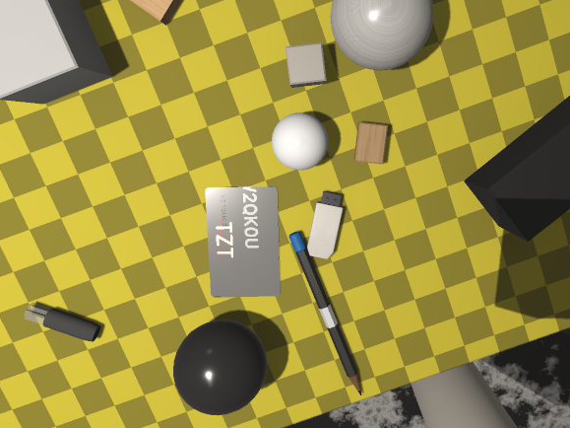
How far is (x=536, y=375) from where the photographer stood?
1.078m

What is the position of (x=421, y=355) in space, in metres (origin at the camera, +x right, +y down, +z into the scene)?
(0.111, 0.115, 0.391)

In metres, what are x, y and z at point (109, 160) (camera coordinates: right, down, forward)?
(-0.128, -0.039, 0.381)

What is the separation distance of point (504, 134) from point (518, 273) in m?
0.110

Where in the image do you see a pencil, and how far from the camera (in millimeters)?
(325, 308), 380 millimeters

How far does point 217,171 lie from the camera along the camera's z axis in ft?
1.238

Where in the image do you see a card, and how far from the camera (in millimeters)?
[243,241], 384 millimeters

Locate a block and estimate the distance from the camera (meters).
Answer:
(370, 143), 0.355 meters

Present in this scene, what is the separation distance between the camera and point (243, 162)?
1.230 ft

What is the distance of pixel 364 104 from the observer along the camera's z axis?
0.362 meters

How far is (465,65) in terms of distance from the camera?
0.352 meters

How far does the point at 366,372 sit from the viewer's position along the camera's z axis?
1.299 ft

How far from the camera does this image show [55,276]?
15.71 inches

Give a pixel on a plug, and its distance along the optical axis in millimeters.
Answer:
[325,226], 370 millimeters

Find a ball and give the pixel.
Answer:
(299,141)

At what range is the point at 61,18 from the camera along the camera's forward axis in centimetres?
32.3
